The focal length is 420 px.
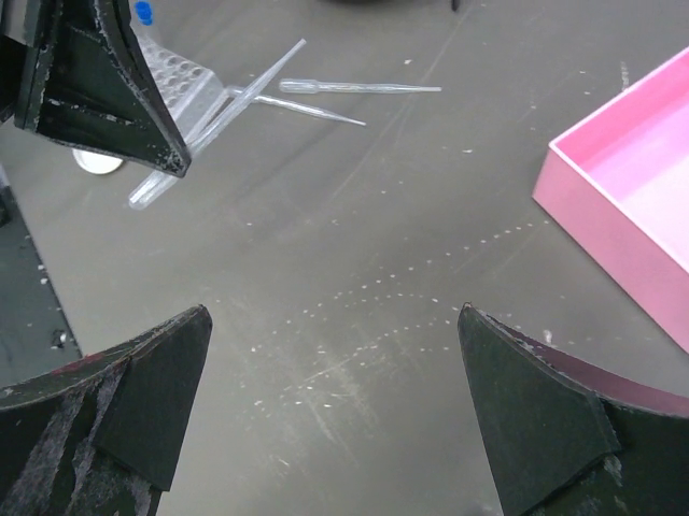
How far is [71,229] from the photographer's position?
1.401 ft

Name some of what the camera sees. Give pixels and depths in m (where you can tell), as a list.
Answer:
- rack (181,75): 0.412 m
- blue-capped tube (143,13)

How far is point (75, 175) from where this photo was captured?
44.9 cm

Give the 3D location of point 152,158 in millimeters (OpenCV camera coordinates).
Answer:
(-115, -62, 252)

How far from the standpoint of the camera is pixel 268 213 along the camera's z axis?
1.236 ft

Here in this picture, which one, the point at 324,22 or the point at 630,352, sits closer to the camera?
the point at 630,352

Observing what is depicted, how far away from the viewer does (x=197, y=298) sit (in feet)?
1.20

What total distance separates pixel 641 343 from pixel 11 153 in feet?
2.12

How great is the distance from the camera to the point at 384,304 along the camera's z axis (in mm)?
326

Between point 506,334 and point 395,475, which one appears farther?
point 395,475

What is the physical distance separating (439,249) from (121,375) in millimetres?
272

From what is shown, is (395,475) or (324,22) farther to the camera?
(324,22)

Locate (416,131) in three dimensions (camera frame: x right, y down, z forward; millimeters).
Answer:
(63, -114, 368)

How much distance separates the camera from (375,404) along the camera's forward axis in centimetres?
30.5

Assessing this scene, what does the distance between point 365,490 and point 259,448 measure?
0.08m

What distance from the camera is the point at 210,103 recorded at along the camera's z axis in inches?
16.46

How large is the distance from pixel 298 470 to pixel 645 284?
26.4cm

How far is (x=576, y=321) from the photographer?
29.1 cm
